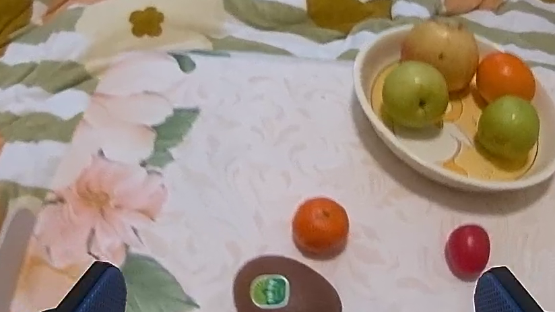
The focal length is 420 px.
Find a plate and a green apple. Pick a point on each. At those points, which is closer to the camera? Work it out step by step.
Plate: pixel (452, 139), depth ≈ 33.6 cm
Green apple: pixel (415, 89), depth ≈ 30.4 cm
Compare the depths: 30.4 < 33.6
Closer to the camera: green apple
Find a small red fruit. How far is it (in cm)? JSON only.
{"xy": [467, 248], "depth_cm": 25.1}
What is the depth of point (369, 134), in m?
0.339
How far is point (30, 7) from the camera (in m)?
0.725
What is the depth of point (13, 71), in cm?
64.0
